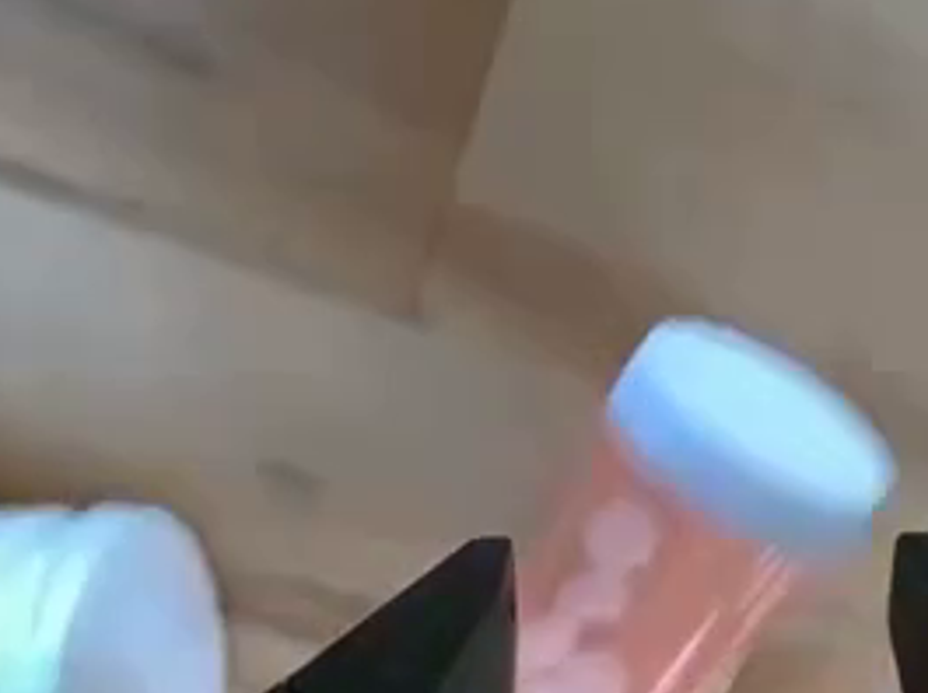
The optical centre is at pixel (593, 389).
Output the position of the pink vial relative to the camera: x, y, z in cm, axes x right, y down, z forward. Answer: (0.4, 2.8, 13.0)
